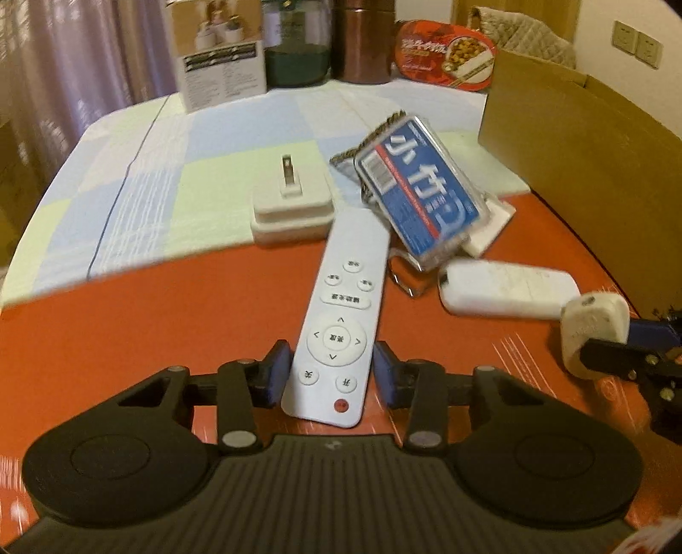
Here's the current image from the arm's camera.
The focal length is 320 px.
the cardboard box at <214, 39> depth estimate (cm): 34
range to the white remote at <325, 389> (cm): 15
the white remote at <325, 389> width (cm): 4
